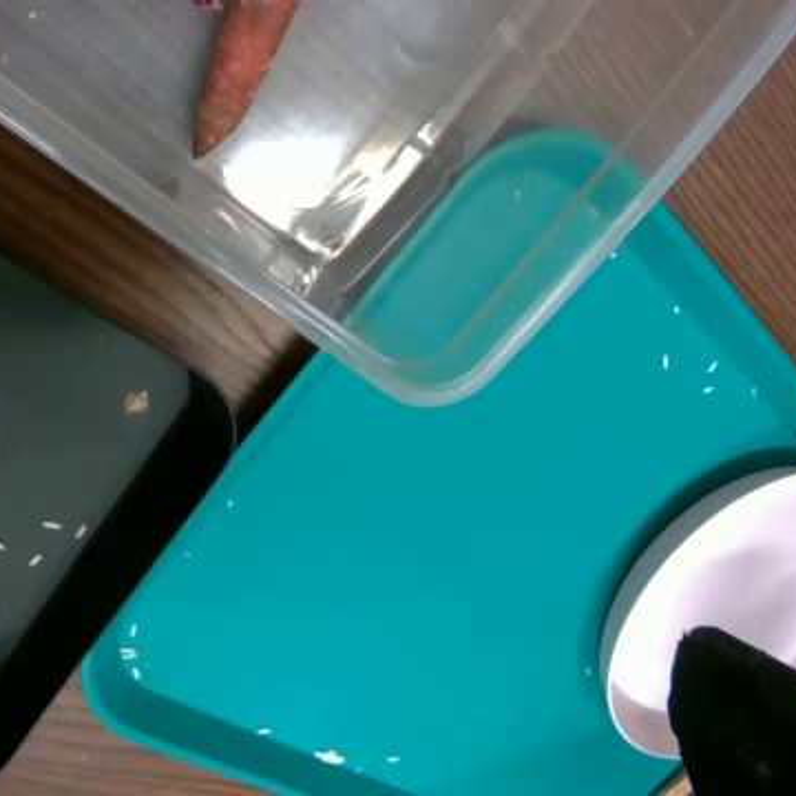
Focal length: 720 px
gripper tip distance to the teal tray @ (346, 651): 25.1 cm.
